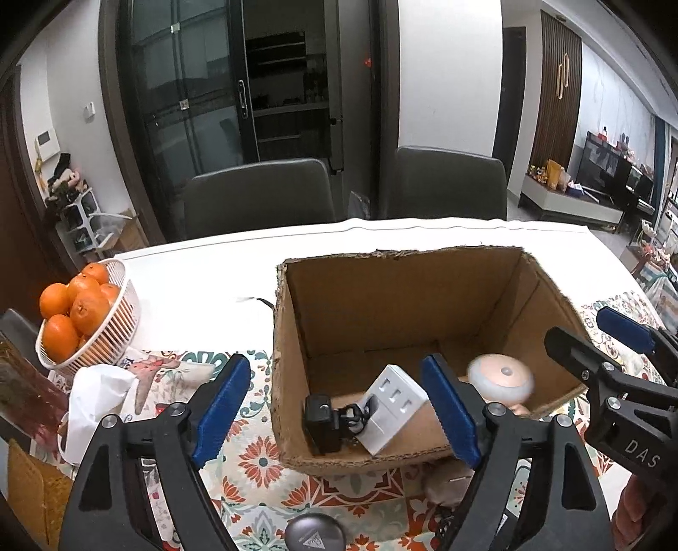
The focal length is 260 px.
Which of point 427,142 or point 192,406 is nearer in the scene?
point 192,406

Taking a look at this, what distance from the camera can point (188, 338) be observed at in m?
0.33

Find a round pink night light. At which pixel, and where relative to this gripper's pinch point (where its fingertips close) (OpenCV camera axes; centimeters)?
(502, 377), offset (14.6, 4.3, 5.4)

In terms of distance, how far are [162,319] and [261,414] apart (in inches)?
9.55

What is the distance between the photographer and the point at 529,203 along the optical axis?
201.3 cm

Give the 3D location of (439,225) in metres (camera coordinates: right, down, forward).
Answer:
(0.219, -0.134, 0.512)

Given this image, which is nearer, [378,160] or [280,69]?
[378,160]

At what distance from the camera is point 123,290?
0.988 ft

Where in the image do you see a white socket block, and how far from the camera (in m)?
[394,403], 0.190 m

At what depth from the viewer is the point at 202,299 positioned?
1.270ft

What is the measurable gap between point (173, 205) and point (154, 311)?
1346mm

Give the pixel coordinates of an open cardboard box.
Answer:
(293, 339)

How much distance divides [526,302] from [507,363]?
63 millimetres

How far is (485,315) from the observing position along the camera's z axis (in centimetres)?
27.3

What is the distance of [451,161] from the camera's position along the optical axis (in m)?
0.62

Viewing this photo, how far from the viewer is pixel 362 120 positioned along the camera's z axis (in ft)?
4.02

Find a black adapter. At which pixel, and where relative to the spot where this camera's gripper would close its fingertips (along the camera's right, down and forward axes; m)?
[322, 424], offset (-0.010, 0.065, 0.043)

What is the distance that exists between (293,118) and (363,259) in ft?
9.25

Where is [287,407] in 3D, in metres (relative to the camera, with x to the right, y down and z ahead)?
(-0.028, 0.068, 0.135)

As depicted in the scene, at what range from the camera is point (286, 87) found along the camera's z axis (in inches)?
70.99

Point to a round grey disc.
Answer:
[314, 536]

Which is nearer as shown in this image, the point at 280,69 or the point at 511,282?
the point at 511,282
